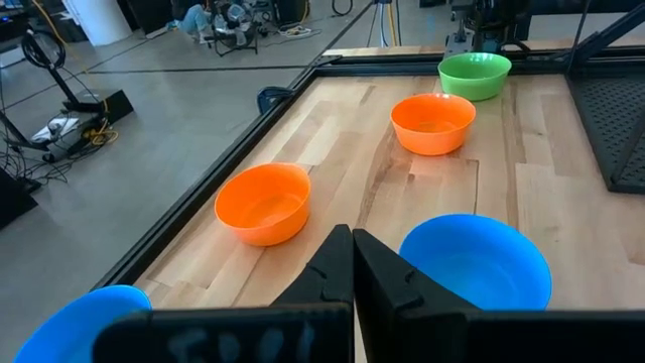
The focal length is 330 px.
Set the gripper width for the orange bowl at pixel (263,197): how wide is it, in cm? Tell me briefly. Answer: Approximately 11.6 cm.
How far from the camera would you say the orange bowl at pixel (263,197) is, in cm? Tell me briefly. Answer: Estimated at 45.2 cm.
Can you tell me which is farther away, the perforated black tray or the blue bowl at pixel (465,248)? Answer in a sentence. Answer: The perforated black tray is further away.
